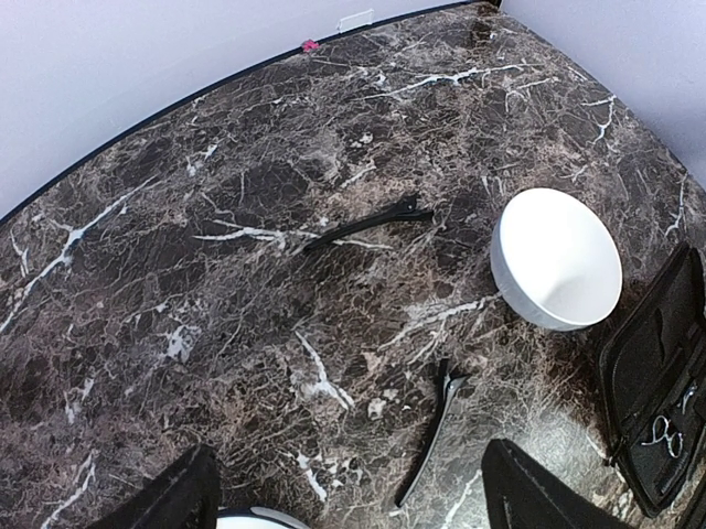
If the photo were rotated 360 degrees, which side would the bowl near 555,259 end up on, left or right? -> right
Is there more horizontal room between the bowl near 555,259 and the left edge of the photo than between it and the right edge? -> yes
